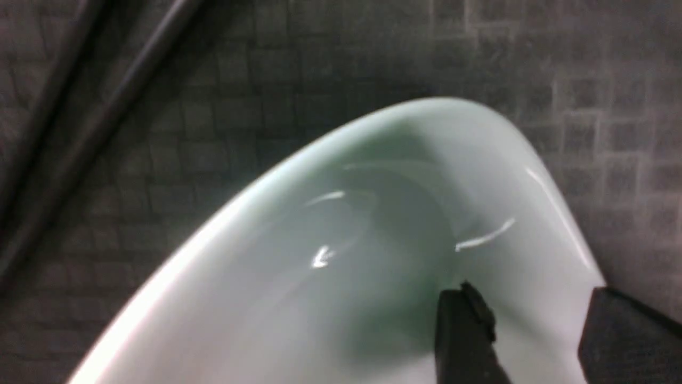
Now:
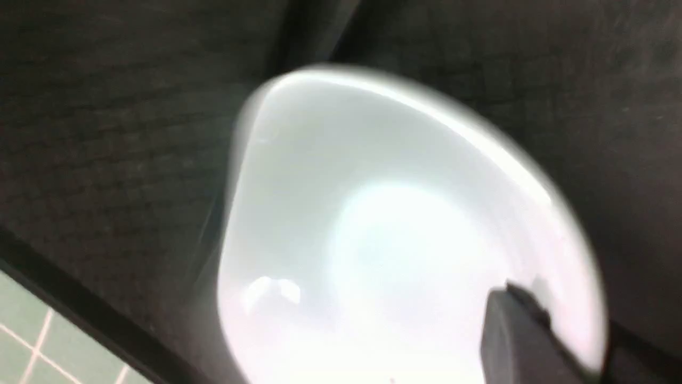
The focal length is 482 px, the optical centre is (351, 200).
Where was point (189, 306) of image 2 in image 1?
out of view
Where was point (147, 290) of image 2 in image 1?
out of view
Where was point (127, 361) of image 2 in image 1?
out of view
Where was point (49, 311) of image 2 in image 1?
out of view
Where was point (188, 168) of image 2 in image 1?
out of view
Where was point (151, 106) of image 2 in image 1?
out of view
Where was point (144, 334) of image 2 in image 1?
out of view
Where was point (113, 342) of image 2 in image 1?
out of view
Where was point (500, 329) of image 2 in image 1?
on the gripper
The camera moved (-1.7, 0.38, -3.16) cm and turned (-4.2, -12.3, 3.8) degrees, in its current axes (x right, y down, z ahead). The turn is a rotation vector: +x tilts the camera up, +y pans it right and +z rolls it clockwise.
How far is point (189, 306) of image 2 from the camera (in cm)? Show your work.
Match in image 1: out of view, so can't triangulate
Depth by eye ≈ 21.8 cm
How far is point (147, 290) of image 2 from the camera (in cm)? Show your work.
Match in image 1: out of view, so can't triangulate
Depth by eye ≈ 22.2 cm
